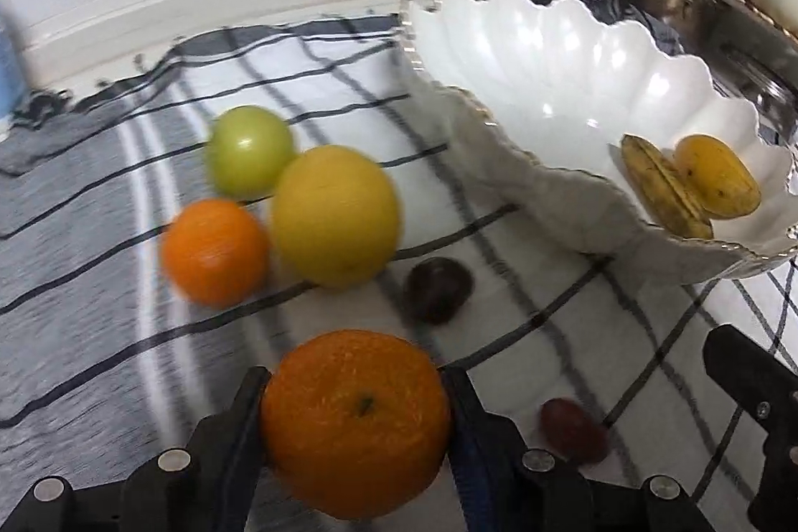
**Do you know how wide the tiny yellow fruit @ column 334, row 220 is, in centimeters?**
around 5.2 cm

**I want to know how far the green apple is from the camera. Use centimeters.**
around 19.5 cm

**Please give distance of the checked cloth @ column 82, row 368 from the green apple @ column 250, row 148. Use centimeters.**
around 12.5 cm

